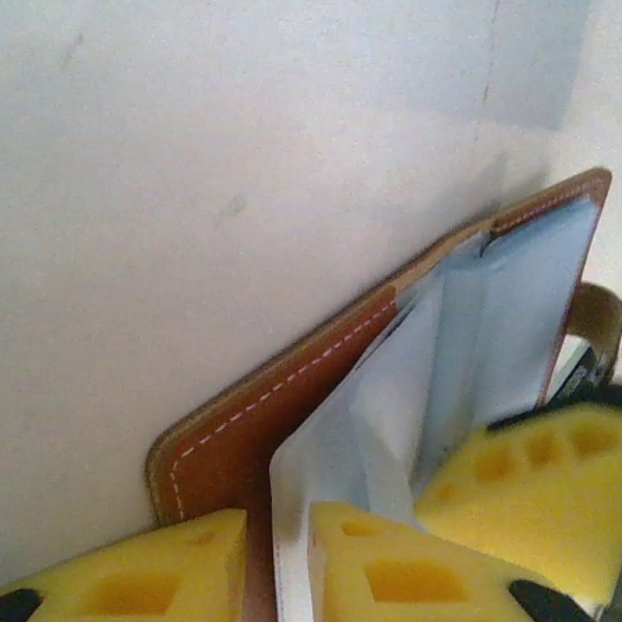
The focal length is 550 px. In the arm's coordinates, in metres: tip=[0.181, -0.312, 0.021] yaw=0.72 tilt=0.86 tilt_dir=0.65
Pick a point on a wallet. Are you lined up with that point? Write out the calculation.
Wallet: at (462, 331)
Spot straight below the gripper: (272, 528)
Gap right in the image ~ 0.067 m
Gap up in the image ~ 0.011 m
Image right, in the arm's axes = (cos(yaw), sin(yaw)) = (cos(0.72), sin(0.72)) = (0.752, 0.659)
Image up, in the arm's axes = (-sin(yaw), cos(yaw)) = (-0.659, 0.752)
Move = gap right * image right + gap up * image up = 0.067 * (0.752, 0.659) + 0.011 * (-0.659, 0.752) = (0.043, 0.052) m
Goal = tip + move = (0.181, -0.312) + (0.043, 0.052) = (0.224, -0.260) m
Length of the move = sqrt(0.043**2 + 0.052**2) = 0.067 m
Lined up (within 0.02 m)? 0.067 >= 0.02, so no
